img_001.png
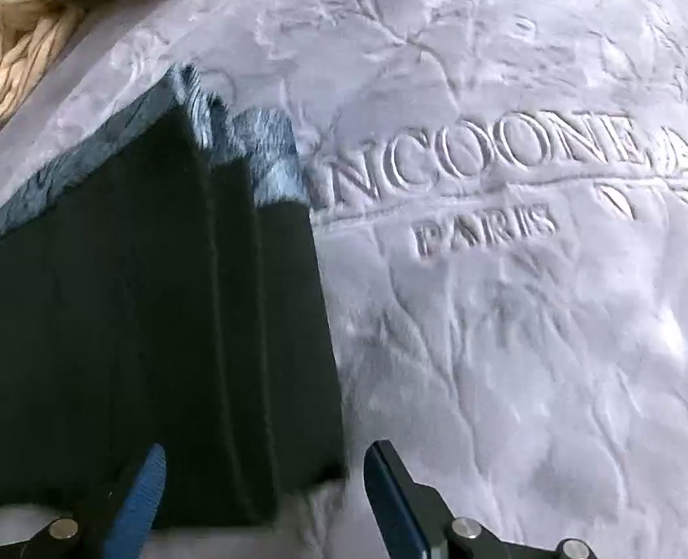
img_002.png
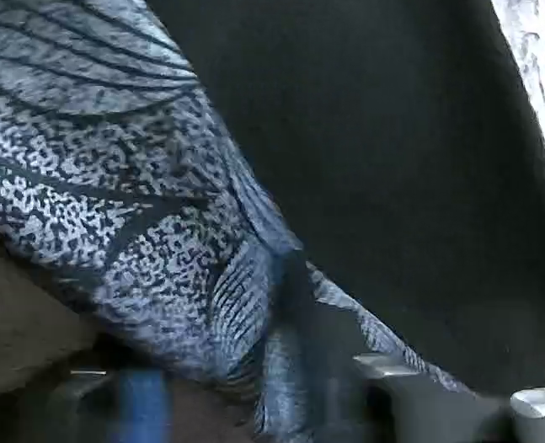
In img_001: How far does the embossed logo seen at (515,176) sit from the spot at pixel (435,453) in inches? 4.6 inches
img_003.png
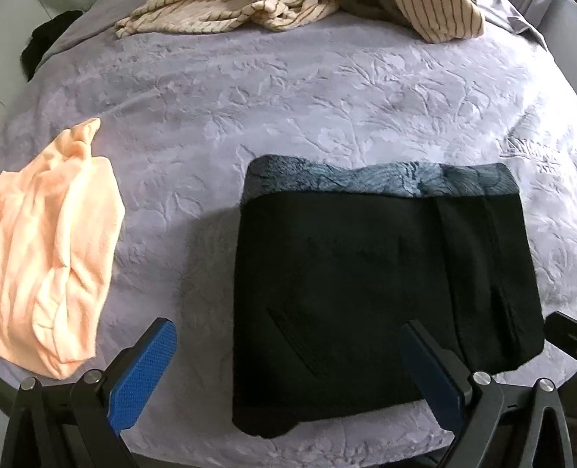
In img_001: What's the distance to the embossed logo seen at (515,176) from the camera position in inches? 6.2 inches
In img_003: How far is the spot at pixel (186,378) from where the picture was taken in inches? 8.0 inches
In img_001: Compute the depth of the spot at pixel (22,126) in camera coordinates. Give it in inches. 12.4 inches
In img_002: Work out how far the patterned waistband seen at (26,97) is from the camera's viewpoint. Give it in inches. 3.0 inches
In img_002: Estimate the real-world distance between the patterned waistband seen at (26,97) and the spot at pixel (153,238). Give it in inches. 1.3 inches
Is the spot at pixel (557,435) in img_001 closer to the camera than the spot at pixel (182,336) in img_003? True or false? true
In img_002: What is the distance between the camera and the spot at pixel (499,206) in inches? 6.0 inches
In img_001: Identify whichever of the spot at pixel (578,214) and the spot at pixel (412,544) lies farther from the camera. the spot at pixel (578,214)
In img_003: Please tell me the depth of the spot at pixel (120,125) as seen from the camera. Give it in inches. 11.7 inches
